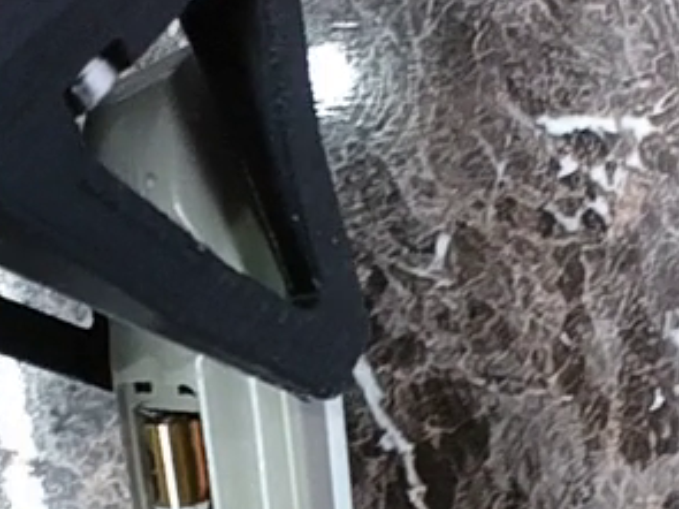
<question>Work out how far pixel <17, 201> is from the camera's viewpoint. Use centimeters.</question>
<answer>approximately 6.7 cm</answer>
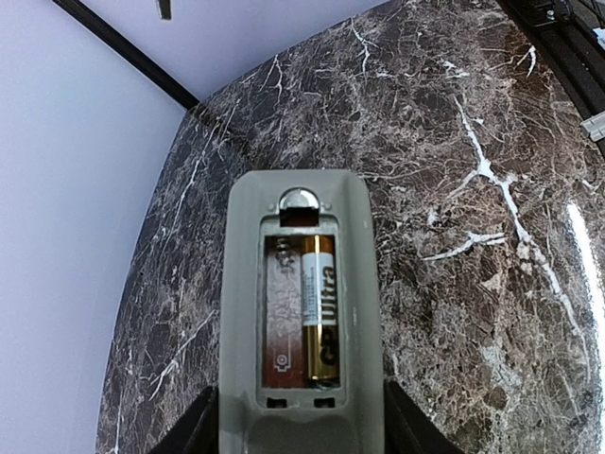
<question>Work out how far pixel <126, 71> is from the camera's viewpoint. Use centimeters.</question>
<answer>approximately 66.4 cm</answer>
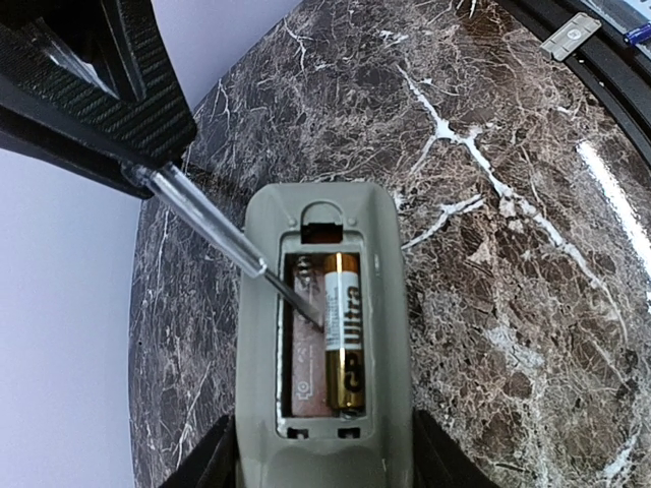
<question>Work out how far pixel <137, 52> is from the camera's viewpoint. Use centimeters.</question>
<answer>approximately 6.7 cm</answer>
